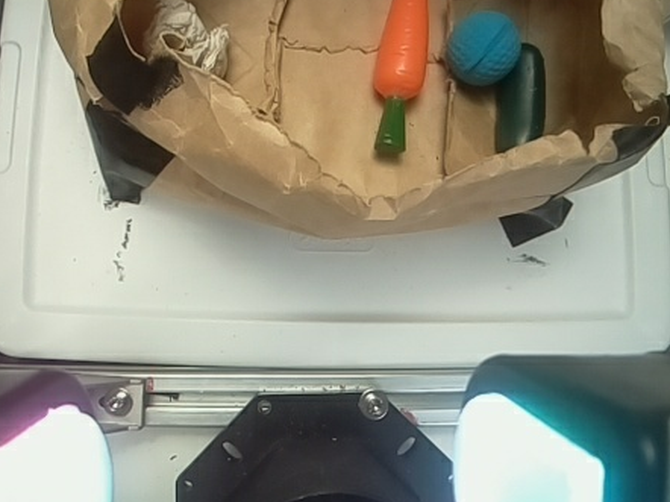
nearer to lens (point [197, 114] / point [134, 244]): Point [197, 114].
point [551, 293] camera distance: 12 in.
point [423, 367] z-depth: 11 in.
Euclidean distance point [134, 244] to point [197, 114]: 5 in.
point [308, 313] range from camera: 11 in.
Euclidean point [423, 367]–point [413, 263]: 2 in.
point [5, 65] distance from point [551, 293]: 13 in.
